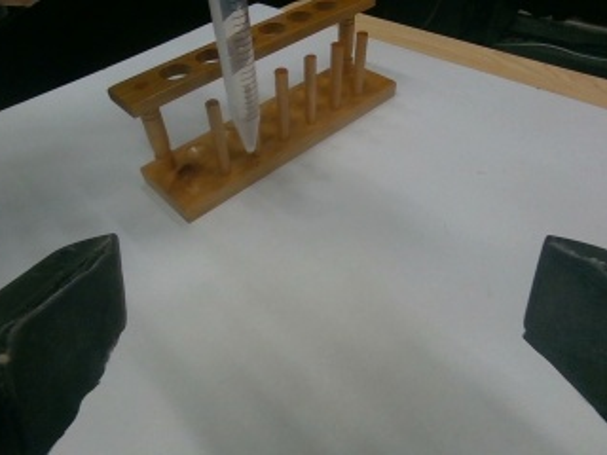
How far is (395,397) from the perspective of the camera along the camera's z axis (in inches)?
8.31

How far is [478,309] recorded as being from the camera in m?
0.244

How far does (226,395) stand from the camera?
0.213 m

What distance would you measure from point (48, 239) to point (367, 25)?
0.483 m

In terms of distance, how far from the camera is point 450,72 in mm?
431

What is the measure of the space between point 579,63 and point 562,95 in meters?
1.579

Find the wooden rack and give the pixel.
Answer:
(260, 105)

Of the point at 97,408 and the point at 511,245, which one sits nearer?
the point at 97,408

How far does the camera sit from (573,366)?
79 millimetres

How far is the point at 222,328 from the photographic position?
0.239 m

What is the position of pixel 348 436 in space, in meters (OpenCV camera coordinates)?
(0.021, 0.101, 0.198)

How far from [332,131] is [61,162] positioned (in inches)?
9.53

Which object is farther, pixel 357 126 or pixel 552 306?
pixel 357 126

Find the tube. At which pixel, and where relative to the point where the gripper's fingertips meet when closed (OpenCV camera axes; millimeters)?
(236, 71), offset (-34, -79, 76)

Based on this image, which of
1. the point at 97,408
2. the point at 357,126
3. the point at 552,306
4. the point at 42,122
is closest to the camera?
the point at 552,306

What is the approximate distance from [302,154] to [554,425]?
0.246 m

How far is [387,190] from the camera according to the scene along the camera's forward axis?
31.5cm

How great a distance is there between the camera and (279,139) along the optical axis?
13.24 inches

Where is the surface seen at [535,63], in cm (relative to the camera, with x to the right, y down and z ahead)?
(26.2, -18.6, 47.8)
